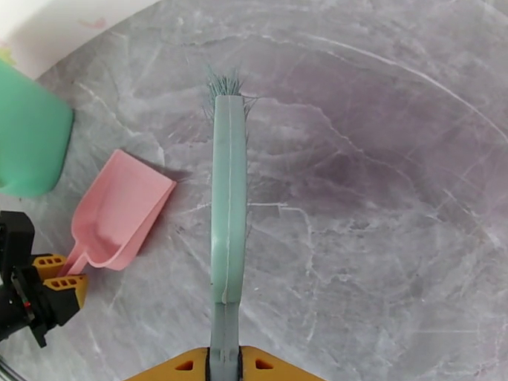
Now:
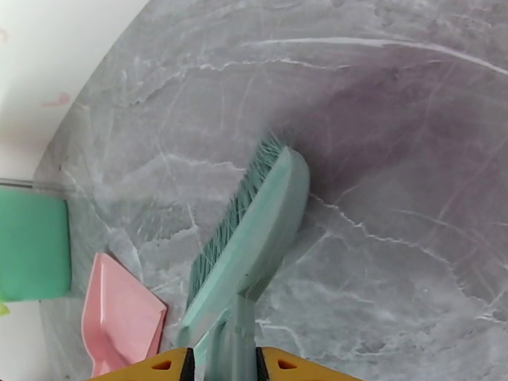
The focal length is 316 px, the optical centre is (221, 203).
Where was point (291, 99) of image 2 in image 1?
[329, 74]
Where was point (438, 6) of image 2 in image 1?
[431, 55]
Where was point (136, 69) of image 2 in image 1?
[195, 20]
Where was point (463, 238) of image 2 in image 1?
[419, 169]
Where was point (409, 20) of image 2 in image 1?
[411, 57]
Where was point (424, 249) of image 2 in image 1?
[396, 170]
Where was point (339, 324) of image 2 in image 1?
[338, 208]
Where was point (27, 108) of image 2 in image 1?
[62, 19]
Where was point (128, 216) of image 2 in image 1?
[161, 123]
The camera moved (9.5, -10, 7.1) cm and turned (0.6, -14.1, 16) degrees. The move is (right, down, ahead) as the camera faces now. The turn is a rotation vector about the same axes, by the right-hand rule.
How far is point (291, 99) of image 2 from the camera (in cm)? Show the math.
Match in image 1: (329, 74)
Lens distortion: too large to triangulate
Depth ≈ 19.6 cm
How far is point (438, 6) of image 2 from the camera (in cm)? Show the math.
Match in image 1: (431, 55)
Lens distortion: too large to triangulate
Depth ≈ 11.9 cm
